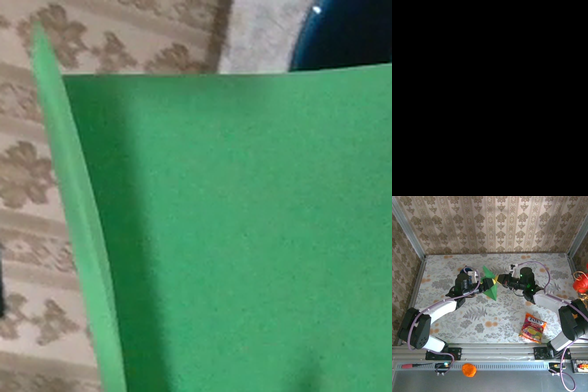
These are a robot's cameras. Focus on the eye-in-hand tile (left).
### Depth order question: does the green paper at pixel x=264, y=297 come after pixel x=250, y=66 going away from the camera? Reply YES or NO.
NO

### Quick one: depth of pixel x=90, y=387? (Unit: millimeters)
710mm, roughly.

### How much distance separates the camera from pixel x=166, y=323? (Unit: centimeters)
11.9cm, roughly.

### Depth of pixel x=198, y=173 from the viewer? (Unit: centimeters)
12.6cm, roughly.

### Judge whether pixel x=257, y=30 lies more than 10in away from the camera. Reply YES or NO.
YES

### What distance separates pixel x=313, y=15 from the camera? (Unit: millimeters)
I'd say 362mm.

